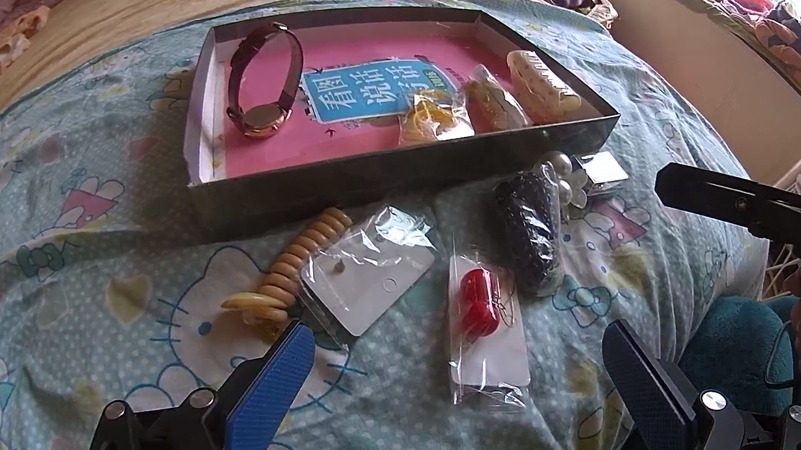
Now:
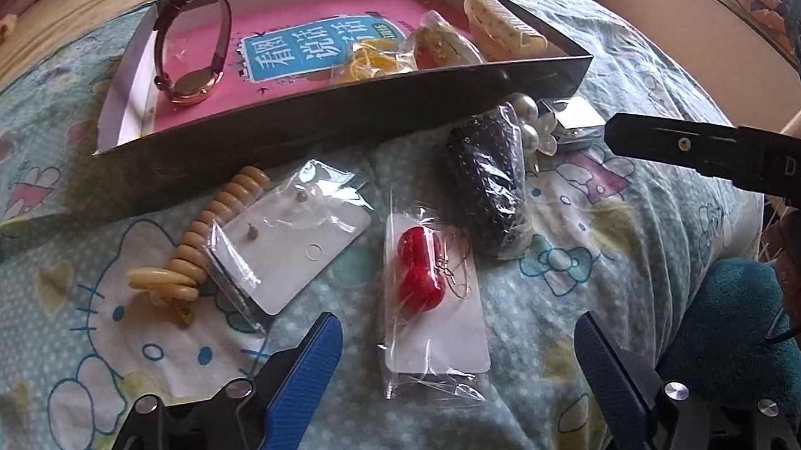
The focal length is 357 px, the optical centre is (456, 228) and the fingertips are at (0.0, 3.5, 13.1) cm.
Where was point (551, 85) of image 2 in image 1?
[582, 139]
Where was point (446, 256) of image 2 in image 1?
[499, 293]
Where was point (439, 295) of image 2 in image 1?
[495, 324]
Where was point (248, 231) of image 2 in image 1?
[335, 265]
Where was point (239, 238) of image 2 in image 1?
[328, 270]
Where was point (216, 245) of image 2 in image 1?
[314, 277]
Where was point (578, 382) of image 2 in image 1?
[595, 397]
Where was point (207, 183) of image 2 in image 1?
[289, 217]
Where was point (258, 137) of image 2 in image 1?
[338, 182]
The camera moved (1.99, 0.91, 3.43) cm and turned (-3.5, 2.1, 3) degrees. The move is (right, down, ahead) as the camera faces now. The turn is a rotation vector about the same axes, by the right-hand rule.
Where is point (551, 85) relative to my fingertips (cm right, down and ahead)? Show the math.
Same point in image 1: (582, 139)
Lens distortion: too large to triangulate
Depth ≈ 22.0 cm
Right of the camera ≈ 6.4 cm
Down from the camera ≈ -9.6 cm
From the fingertips = (right, down, depth) - fingertips = (6.4, -9.6, 22.0) - (0.0, 3.5, 13.1) = (6.4, -13.1, 8.9) cm
Between the fingers? no
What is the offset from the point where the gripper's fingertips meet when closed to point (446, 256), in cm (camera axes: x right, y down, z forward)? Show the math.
Same point in image 1: (499, 293)
Lens distortion: small
Without the rotation = (499, 293) rotated by (3.5, -2.1, -3) degrees = (488, 269)
Shift in x = 488 - 446 = 42 px
Pixels from centre = 488 - 456 = 32 px
Depth = (focal length × move right - pixels from centre × move ahead) / shift = (357 × 1.99 - 32 × 3.43) / 42 = (710.43 - 109.76) / 42 = 600.67 / 42 = 14.3 cm
Right of the camera = (x - centre x) × depth / focal length = (446 - 456) × 14.3 / 357 = -0.4 cm
Down from the camera = (y - centre y) × depth / focal length = (256 - 228) × 14.3 / 357 = 1.1 cm
From the fingertips = (right, down, depth) - fingertips = (-0.4, 1.1, 14.3) - (0.0, 3.5, 13.1) = (-0.4, -2.4, 1.2) cm
Between the fingers? no
